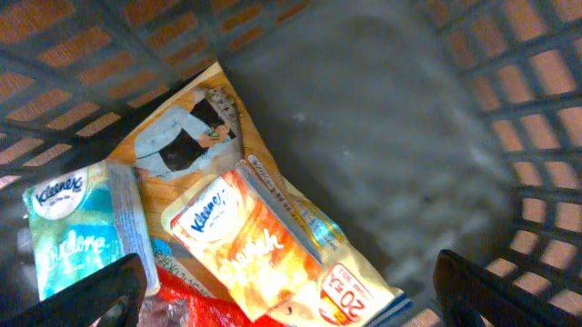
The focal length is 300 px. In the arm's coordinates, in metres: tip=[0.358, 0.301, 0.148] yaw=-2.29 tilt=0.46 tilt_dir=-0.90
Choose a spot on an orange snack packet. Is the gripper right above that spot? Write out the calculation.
Orange snack packet: pixel (273, 241)
Spot straight below the gripper: (280, 227)
Offset right in the image ≈ -0.003 m
Offset up in the image ≈ -0.007 m
Image right, in the arm's axes = (cos(yaw), sin(yaw)) = (cos(-2.29), sin(-2.29)) = (-0.659, -0.752)
Image up, in the arm's axes = (-sin(yaw), cos(yaw)) = (0.752, -0.659)
Move = offset right · image right + offset up · image up = -0.003 · (-0.659, -0.752) + (-0.007) · (0.752, -0.659) = (-0.003, 0.007) m
New position = tip + move = (0.358, 0.301) + (-0.003, 0.007) = (0.355, 0.308) m
Distance to move = √((-0.003)² + 0.007²) = 0.008 m
Lined up (within 0.02 m)? 0.008 < 0.02, so yes
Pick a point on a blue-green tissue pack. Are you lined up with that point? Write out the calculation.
Blue-green tissue pack: pixel (77, 226)
Spot straight below the gripper: (280, 227)
Offset right in the image ≈ -0.101 m
Offset up in the image ≈ 0.001 m
Image right, in the arm's axes = (cos(yaw), sin(yaw)) = (cos(-2.29), sin(-2.29)) = (-0.659, -0.752)
Image up, in the arm's axes = (-sin(yaw), cos(yaw)) = (0.752, -0.659)
Move = offset right · image right + offset up · image up = -0.101 · (-0.659, -0.752) + 0.001 · (0.752, -0.659) = (0.067, 0.075) m
New position = tip + move = (0.358, 0.301) + (0.067, 0.075) = (0.425, 0.376) m
Distance to move = √(0.067² + 0.075²) = 0.101 m
Lined up (within 0.02 m)? 0.101 ≥ 0.02, so no
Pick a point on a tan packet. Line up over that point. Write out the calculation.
Tan packet: pixel (187, 127)
Spot straight below the gripper: (280, 227)
Offset right in the image ≈ -0.056 m
Offset up in the image ≈ 0.055 m
Image right, in the arm's axes = (cos(yaw), sin(yaw)) = (cos(-2.29), sin(-2.29)) = (-0.659, -0.752)
Image up, in the arm's axes = (-sin(yaw), cos(yaw)) = (0.752, -0.659)
Move = offset right · image right + offset up · image up = -0.056 · (-0.659, -0.752) + 0.055 · (0.752, -0.659) = (0.078, 0.006) m
New position = tip + move = (0.358, 0.301) + (0.078, 0.006) = (0.436, 0.307) m
Distance to move = √(0.078² + 0.006²) = 0.078 m
Lined up before moving (within 0.02 m)? 0.078 ≥ 0.02, so no
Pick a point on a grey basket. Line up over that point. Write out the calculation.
Grey basket: pixel (531, 108)
Spot straight below the gripper: (280, 227)
Offset right in the image ≈ 0.161 m
Offset up in the image ≈ 0.070 m
Image right, in the arm's axes = (cos(yaw), sin(yaw)) = (cos(-2.29), sin(-2.29)) = (-0.659, -0.752)
Image up, in the arm's axes = (-sin(yaw), cos(yaw)) = (0.752, -0.659)
Move = offset right · image right + offset up · image up = 0.161 · (-0.659, -0.752) + 0.070 · (0.752, -0.659) = (-0.053, -0.167) m
New position = tip + move = (0.358, 0.301) + (-0.053, -0.167) = (0.305, 0.134) m
Distance to move = √((-0.053)² + (-0.167)²) = 0.175 m
Lined up before moving (within 0.02 m)? 0.175 ≥ 0.02, so no
